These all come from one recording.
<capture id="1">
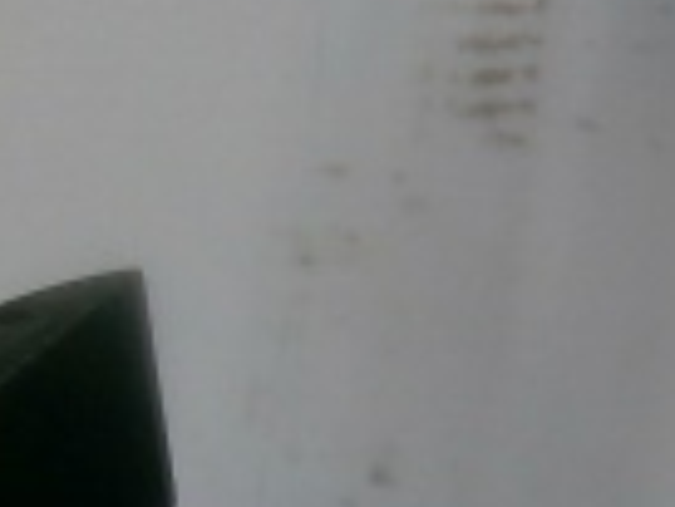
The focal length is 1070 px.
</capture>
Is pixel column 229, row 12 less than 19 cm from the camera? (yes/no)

No

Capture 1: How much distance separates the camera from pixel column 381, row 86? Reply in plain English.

From where the picture was taken, pixel column 381, row 86 is about 36.8 cm away.

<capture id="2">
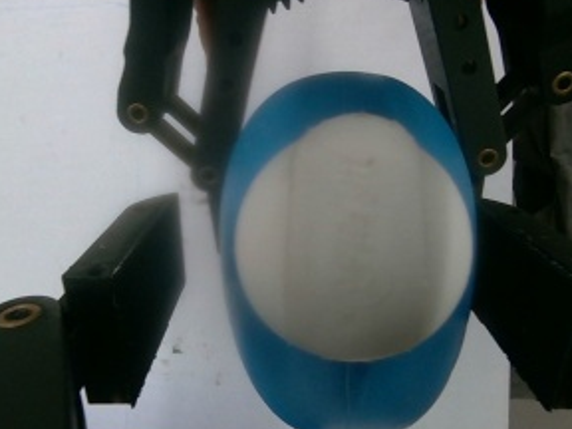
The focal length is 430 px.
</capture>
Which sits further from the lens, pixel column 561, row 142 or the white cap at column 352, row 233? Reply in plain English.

Depth comparison of the white cap at column 352, row 233 and pixel column 561, row 142: the farther is pixel column 561, row 142.

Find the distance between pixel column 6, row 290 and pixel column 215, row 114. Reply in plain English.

A string stretched from pixel column 6, row 290 to pixel column 215, row 114 would measure 37.9 cm.

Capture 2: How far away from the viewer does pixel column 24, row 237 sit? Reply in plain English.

Seen from the camera, pixel column 24, row 237 lies at a depth of 37.3 cm.

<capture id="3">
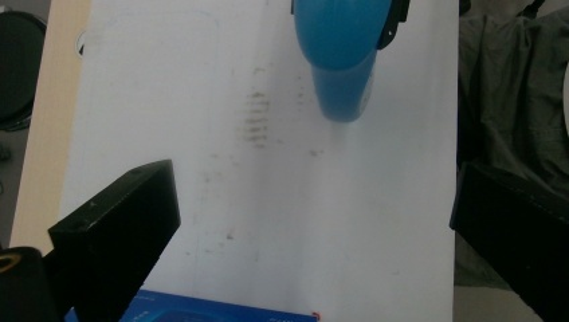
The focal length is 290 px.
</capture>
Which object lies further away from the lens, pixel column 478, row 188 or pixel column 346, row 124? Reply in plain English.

Measured from the camera, the farther of pixel column 478, row 188 and pixel column 346, row 124 is pixel column 346, row 124.

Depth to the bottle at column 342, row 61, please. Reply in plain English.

The estimated depth of the bottle at column 342, row 61 from the camera is 16.6 cm.

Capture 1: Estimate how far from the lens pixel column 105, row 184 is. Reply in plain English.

Pixel column 105, row 184 sits 39.9 cm from the camera.

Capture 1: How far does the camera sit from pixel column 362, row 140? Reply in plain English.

The distance between the camera and pixel column 362, row 140 comes out to 36.8 cm.

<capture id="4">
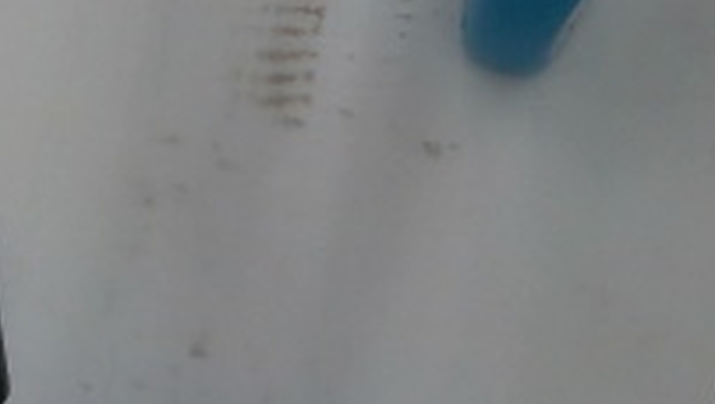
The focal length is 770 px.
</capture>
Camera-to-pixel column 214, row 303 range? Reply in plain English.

From the viewpoint of this photo, pixel column 214, row 303 is 35.9 cm away.

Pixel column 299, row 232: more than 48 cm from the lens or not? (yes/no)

No

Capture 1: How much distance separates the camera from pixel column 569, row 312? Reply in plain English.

From where the picture was taken, pixel column 569, row 312 is about 33.7 cm away.

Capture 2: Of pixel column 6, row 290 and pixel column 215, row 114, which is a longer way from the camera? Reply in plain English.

Of pixel column 6, row 290 and pixel column 215, row 114, the more remote from the camera is pixel column 6, row 290.

